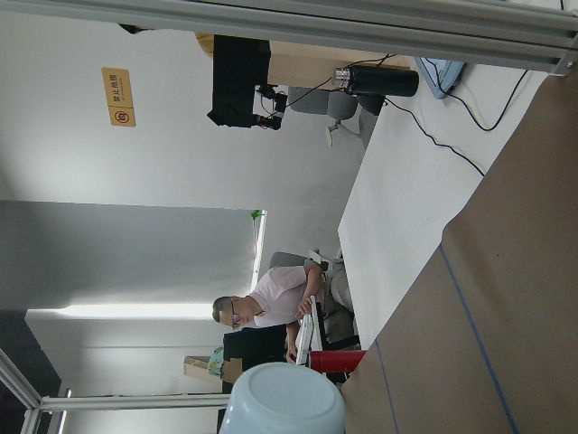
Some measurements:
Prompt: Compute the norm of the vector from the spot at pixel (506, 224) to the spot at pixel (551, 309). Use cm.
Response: 14 cm.

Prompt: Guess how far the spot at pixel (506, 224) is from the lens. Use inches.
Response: 24 in.

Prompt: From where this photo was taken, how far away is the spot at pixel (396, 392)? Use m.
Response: 0.95 m.

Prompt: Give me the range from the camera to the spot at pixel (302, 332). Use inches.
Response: 93 in.

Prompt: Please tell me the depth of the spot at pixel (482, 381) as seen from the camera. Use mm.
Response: 645 mm.

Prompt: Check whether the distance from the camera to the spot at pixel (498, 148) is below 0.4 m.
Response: No.

